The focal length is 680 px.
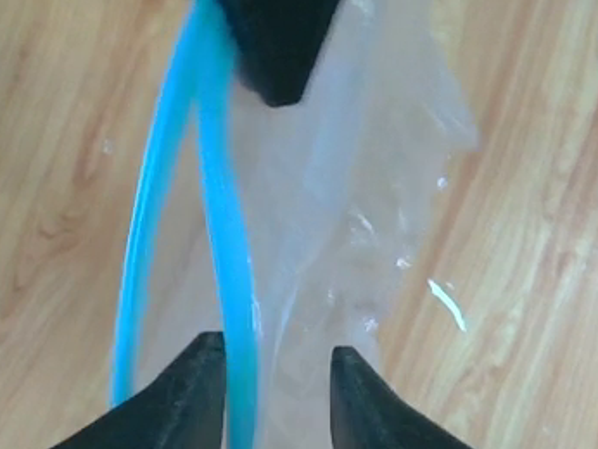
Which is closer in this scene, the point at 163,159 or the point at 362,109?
the point at 163,159

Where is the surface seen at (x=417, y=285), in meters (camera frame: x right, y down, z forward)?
(0.068, 0.036, 0.393)

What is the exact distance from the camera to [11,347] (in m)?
0.43

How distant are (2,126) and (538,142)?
354mm

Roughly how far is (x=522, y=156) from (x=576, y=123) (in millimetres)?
35

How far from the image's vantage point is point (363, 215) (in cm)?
40.8

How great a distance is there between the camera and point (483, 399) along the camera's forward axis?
0.37m

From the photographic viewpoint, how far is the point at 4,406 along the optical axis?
0.42m

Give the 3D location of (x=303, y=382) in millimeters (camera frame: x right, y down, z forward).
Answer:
(2, 93, 393)

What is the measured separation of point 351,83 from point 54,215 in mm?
213

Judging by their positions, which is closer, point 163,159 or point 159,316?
point 163,159

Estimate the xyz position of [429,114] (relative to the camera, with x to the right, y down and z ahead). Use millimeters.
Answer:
(78, -66, 415)

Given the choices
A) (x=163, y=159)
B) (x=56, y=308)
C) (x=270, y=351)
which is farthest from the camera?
(x=56, y=308)

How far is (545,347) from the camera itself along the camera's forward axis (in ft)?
1.22

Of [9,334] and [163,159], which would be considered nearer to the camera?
[163,159]

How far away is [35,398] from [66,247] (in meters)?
0.10

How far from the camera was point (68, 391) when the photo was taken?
16.48 inches

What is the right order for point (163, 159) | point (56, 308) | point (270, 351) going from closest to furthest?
point (163, 159) < point (270, 351) < point (56, 308)

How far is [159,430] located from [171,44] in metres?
0.40

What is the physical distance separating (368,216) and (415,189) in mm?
32

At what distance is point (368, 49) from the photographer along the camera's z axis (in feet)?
1.41

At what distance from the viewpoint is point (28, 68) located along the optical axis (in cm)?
47.6

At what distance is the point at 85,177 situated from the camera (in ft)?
1.47
